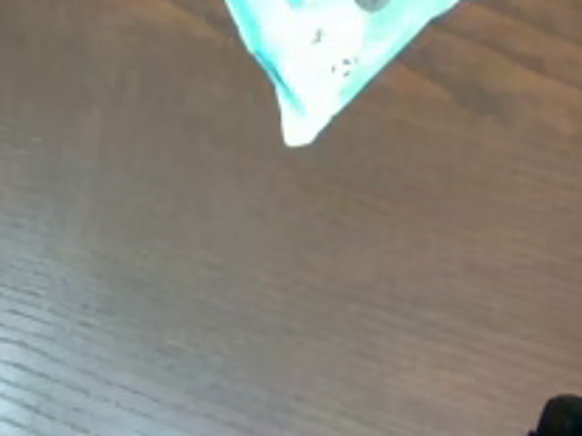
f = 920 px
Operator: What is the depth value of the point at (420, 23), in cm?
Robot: approximately 32.6 cm
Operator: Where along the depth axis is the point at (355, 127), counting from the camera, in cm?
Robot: approximately 35.2 cm
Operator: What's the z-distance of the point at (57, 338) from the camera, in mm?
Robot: approximately 345 mm
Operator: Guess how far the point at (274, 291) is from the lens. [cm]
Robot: approximately 35.5 cm
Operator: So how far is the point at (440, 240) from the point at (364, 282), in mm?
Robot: approximately 32 mm
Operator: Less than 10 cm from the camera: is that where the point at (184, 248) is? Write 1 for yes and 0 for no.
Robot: 0
